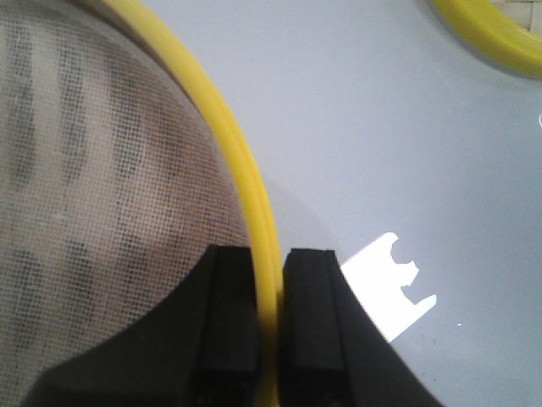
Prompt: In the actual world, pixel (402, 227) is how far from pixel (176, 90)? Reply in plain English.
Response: The Euclidean distance from pixel (402, 227) to pixel (176, 90) measures 16.5 cm.

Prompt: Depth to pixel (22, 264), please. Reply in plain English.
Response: From the lens, pixel (22, 264) is about 14.7 cm away.

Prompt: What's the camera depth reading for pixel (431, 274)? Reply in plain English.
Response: Looking through the camera, pixel (431, 274) is about 24.7 cm away.

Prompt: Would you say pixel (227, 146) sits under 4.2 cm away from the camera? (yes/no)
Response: No.

